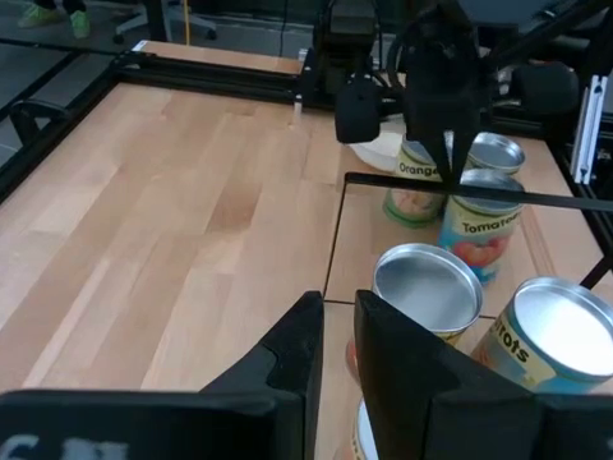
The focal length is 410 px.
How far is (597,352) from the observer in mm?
237

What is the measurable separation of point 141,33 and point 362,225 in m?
3.033

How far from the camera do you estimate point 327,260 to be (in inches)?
17.82

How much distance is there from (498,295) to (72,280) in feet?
1.435

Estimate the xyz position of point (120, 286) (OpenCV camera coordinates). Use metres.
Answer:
(-0.184, 0.056, 0.402)

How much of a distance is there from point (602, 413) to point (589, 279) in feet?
1.116

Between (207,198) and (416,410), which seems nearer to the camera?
(416,410)

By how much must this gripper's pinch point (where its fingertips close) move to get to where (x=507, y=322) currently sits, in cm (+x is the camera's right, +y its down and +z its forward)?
(11.5, 3.7, 14.4)

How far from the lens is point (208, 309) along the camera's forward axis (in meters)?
0.393

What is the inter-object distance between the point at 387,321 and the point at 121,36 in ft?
10.945

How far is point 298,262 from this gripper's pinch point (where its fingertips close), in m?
0.337

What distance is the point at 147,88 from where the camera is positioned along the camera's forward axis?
2.239 ft

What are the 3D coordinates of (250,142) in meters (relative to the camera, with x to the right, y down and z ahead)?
(-0.081, -0.126, 0.598)

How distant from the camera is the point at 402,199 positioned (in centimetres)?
47.9

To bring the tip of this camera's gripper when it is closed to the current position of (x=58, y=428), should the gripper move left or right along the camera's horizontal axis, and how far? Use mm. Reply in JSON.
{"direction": "left", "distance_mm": 30}

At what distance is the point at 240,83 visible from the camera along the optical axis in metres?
0.695

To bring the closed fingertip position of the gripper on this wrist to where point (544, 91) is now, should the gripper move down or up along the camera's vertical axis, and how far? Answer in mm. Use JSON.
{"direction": "up", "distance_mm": 126}

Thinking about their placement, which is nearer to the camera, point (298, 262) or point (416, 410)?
point (416, 410)

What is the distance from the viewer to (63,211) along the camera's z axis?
0.468m

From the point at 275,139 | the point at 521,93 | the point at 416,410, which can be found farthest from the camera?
the point at 275,139

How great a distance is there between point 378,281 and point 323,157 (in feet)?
1.180

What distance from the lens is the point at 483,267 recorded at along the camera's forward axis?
0.438 m

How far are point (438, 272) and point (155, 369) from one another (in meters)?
0.246

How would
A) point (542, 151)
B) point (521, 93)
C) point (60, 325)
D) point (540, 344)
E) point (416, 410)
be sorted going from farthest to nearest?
point (542, 151) → point (60, 325) → point (521, 93) → point (540, 344) → point (416, 410)

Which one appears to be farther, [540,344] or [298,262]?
[298,262]

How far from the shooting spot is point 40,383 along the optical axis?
327 millimetres

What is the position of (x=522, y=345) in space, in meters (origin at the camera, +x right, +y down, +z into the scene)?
(0.125, 0.067, 0.240)
